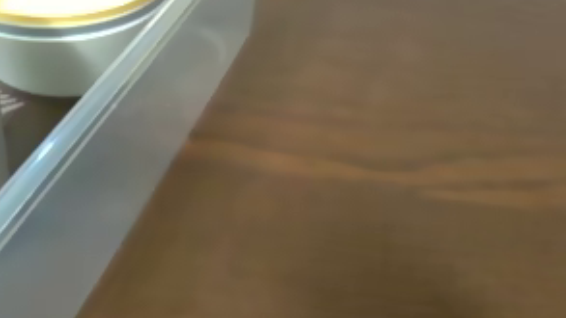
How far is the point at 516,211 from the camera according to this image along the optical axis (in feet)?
1.048

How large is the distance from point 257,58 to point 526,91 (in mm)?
174

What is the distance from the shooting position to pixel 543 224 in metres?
0.313

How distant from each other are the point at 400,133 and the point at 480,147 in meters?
0.046

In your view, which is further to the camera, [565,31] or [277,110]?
[565,31]

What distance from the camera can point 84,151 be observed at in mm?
199

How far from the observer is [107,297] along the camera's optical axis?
10.61 inches

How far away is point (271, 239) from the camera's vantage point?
298 millimetres

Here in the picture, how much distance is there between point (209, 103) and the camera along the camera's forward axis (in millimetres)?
373

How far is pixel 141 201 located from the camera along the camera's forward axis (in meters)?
0.297

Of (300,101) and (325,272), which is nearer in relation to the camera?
(325,272)

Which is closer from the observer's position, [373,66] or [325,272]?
[325,272]

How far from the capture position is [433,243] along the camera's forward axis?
300 millimetres

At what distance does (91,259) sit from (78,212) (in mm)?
41

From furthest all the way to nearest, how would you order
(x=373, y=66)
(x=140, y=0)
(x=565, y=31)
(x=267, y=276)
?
(x=565, y=31) → (x=373, y=66) → (x=140, y=0) → (x=267, y=276)

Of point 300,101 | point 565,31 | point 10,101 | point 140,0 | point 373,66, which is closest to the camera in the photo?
point 140,0

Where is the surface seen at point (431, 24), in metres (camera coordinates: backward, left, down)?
(-0.454, -0.108, -0.097)

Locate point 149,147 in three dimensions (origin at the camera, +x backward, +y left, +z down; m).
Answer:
(-0.275, 0.058, -0.005)

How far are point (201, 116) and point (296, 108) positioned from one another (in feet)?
0.182

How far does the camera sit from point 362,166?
1.114ft

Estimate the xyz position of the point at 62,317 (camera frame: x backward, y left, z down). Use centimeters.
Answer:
(-24.1, 8.5, 6.1)

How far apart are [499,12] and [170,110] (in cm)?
29.9
